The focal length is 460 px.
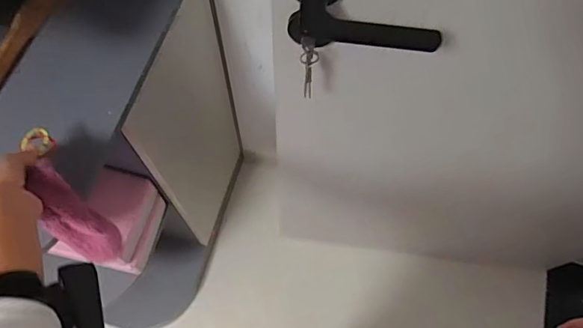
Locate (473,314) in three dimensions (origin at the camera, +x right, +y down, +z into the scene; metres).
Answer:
(0.505, 0.418, 1.282)

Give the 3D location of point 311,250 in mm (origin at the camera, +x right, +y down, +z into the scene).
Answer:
(59, 255, 1367)

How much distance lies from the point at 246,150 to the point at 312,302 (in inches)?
19.25

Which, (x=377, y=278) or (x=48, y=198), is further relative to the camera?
(x=377, y=278)

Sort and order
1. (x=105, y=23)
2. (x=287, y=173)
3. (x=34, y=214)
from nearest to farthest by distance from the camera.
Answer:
(x=34, y=214), (x=105, y=23), (x=287, y=173)

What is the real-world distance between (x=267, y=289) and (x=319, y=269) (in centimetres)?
16.5

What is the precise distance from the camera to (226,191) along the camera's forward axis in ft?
4.324

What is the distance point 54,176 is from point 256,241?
0.920m

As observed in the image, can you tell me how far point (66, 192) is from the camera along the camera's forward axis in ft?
1.575

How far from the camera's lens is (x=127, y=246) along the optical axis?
0.808 m

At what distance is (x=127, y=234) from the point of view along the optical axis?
31.37 inches

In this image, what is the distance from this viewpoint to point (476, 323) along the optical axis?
1.276 metres

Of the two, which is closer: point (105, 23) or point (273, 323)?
point (105, 23)

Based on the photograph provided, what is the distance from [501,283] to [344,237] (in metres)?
0.444

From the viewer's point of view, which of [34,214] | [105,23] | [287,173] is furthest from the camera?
[287,173]

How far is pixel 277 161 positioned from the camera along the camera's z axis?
1.283m

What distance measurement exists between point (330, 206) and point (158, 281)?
52.7cm

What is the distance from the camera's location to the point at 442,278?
4.354 feet

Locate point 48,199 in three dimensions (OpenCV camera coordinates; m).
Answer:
(-0.246, 0.036, 0.468)

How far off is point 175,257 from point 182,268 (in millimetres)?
39

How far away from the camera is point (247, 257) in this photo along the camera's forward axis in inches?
53.31

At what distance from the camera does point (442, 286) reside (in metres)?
1.324

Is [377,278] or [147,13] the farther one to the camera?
[377,278]
